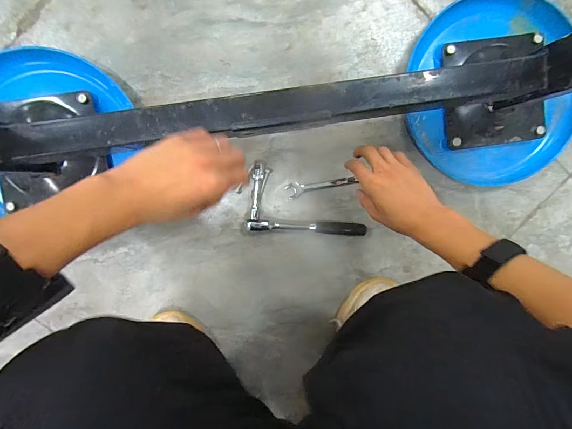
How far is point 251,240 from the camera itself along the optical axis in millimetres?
522

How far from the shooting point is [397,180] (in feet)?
1.265

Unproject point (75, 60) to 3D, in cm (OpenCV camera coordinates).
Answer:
(-30.5, -22.3, 45.3)

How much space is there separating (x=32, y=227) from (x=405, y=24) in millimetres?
557

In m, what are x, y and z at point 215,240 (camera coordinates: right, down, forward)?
(-0.119, 0.045, 0.522)

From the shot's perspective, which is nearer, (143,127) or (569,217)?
(143,127)

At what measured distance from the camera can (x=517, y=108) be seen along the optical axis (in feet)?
1.564

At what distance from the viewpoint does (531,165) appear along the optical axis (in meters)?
0.519

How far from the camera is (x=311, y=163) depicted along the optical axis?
20.25 inches

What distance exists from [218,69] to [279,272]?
1.121 ft

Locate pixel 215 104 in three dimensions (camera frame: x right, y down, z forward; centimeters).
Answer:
(-8.3, -12.9, 36.5)

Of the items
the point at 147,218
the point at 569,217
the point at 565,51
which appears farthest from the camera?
the point at 569,217

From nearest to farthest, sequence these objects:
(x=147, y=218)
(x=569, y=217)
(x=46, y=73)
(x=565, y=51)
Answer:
(x=147, y=218) < (x=565, y=51) < (x=46, y=73) < (x=569, y=217)

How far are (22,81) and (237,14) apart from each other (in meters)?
0.326

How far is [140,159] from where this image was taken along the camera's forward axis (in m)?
0.283

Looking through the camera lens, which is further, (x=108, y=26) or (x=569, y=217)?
(x=569, y=217)

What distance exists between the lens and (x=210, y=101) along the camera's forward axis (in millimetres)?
366

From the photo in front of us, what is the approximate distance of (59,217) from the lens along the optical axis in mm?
229

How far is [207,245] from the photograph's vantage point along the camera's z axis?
0.526 meters

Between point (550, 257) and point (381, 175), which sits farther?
point (550, 257)

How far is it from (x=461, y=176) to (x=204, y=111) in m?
0.421

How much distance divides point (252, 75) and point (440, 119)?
1.012 feet

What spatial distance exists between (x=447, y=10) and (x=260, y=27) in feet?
0.937
